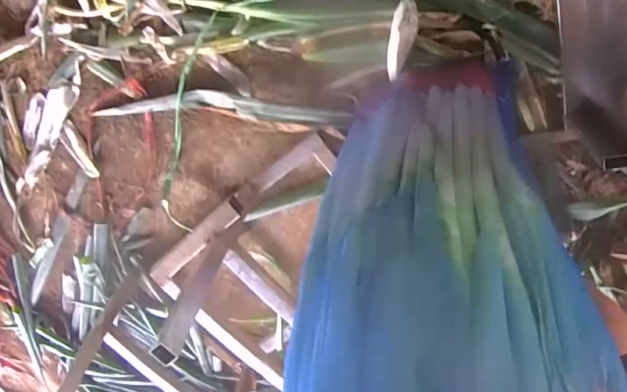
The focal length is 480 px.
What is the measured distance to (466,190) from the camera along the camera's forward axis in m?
0.412

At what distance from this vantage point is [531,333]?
26.9cm

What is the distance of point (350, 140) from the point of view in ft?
2.048

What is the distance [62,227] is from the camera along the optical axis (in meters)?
0.885

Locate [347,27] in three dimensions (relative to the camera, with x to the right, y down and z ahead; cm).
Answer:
(3.7, -24.1, 66.6)

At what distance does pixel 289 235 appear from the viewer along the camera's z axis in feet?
2.743

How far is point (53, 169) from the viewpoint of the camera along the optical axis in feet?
2.706

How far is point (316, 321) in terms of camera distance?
37.5 cm

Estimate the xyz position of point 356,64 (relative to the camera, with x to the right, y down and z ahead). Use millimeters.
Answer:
(56, -192, 691)

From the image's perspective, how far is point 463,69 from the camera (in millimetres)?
638

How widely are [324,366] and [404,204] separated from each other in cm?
16.1

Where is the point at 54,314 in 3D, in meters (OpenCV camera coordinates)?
(-0.645, 0.249, 1.012)

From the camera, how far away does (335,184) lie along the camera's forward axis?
550mm
